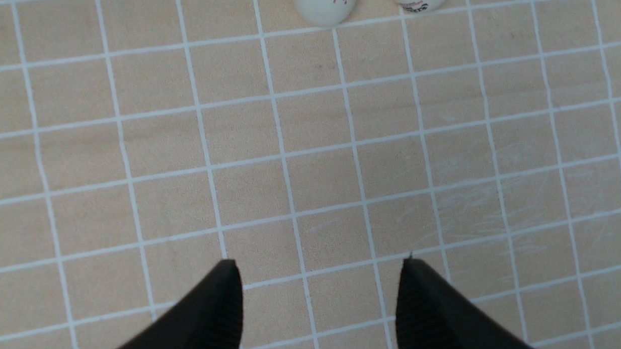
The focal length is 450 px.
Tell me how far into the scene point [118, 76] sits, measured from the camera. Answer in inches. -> About 11.1 inches.
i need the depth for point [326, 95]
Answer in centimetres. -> That's 30.0 centimetres.
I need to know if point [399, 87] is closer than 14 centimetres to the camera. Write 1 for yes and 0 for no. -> 0
